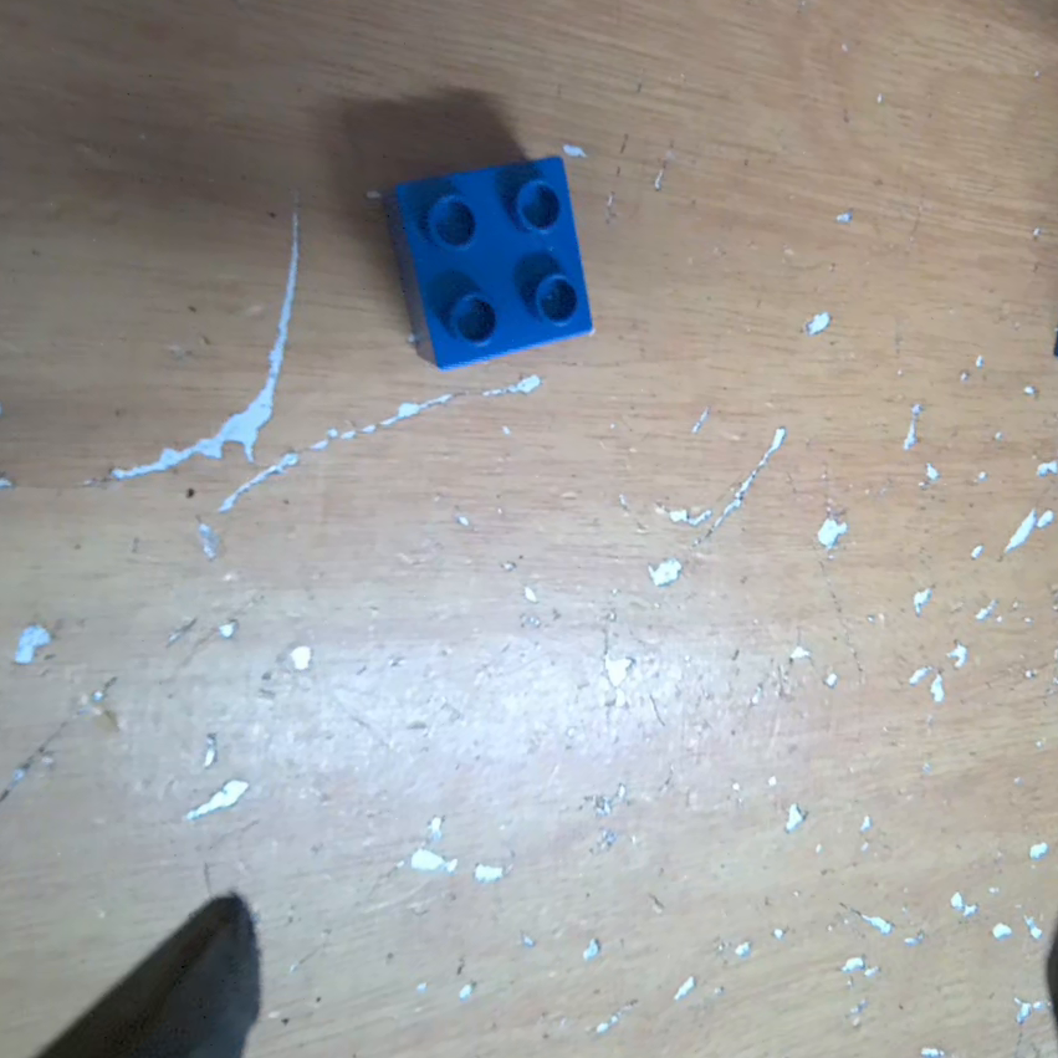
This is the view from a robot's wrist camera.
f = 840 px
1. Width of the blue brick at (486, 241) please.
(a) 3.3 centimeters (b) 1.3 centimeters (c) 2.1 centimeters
(a) 3.3 centimeters
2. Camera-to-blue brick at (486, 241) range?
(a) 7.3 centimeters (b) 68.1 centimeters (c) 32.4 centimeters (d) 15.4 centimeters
(d) 15.4 centimeters
